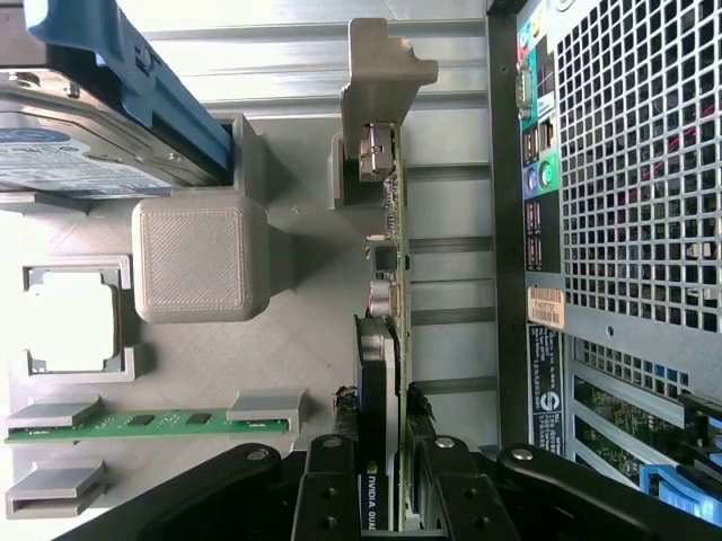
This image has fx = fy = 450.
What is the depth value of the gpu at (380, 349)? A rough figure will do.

6in.

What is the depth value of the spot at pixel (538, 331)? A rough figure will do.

9in.

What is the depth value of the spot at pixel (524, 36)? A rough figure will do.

9in.

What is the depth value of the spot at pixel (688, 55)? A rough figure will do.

5in.

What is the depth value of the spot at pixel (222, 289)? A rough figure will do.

4in.

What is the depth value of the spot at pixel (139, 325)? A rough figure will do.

9in.

